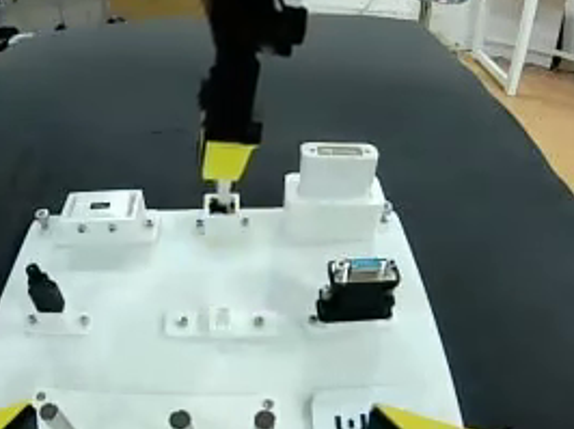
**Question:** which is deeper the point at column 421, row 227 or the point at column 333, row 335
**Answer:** Of the two, the point at column 421, row 227 and the point at column 333, row 335, the farther is the point at column 421, row 227.

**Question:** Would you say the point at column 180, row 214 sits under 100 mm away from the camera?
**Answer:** no

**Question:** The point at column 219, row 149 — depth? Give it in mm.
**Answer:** The depth at the point at column 219, row 149 is 214 mm.

